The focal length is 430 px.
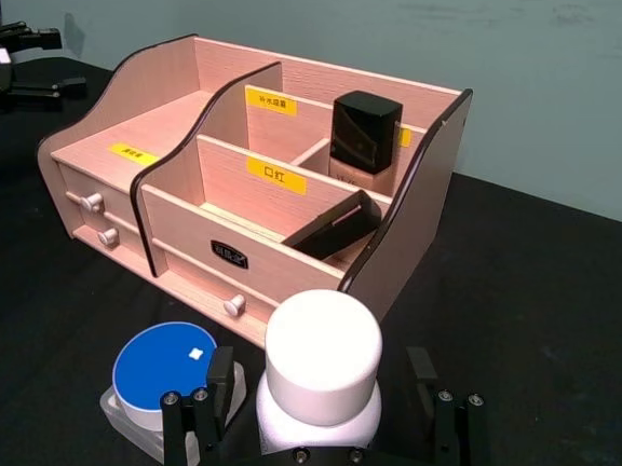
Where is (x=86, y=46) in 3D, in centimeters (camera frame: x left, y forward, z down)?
(41.4, 76.1, -34.4)

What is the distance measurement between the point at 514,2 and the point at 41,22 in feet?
2.789

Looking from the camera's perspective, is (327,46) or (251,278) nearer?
(251,278)

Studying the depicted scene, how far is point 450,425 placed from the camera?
128mm

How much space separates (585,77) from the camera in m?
0.380

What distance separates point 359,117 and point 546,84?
0.250 metres

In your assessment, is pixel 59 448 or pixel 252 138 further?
pixel 252 138

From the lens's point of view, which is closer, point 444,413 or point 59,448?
point 444,413

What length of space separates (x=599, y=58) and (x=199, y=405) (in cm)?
42.2

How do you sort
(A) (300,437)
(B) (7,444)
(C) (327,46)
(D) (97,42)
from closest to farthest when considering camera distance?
1. (A) (300,437)
2. (B) (7,444)
3. (C) (327,46)
4. (D) (97,42)

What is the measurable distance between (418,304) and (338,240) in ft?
0.374

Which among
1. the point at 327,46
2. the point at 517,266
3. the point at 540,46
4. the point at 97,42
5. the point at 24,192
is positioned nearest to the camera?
the point at 517,266

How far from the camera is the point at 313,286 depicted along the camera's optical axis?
0.771 feet

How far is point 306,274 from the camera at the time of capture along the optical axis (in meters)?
0.233

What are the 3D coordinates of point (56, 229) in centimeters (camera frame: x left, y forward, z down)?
(23.8, 38.9, -0.4)

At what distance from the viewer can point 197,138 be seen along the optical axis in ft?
1.028

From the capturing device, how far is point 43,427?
9.73 inches

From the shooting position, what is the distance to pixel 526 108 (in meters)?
0.419

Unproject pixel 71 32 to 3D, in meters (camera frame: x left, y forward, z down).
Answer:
(0.446, 0.766, -0.374)

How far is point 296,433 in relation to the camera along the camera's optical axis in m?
0.123

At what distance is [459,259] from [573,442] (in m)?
0.155

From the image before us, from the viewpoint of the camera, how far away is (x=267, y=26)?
0.532 meters

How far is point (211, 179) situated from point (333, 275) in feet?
0.510
